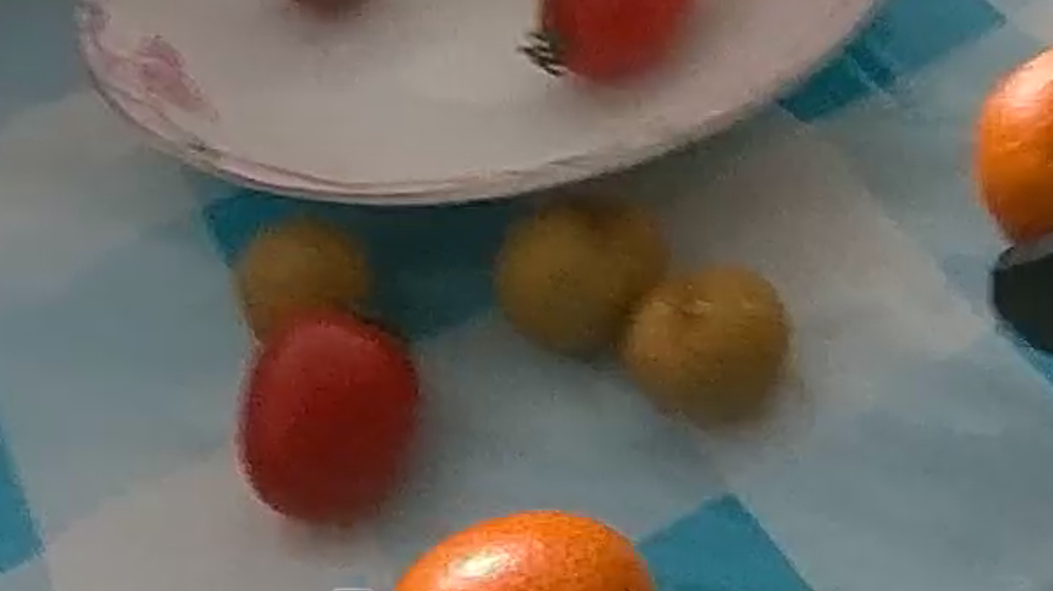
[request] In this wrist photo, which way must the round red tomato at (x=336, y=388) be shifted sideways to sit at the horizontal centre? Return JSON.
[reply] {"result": "right"}
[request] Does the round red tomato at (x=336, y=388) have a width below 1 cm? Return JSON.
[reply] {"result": false}
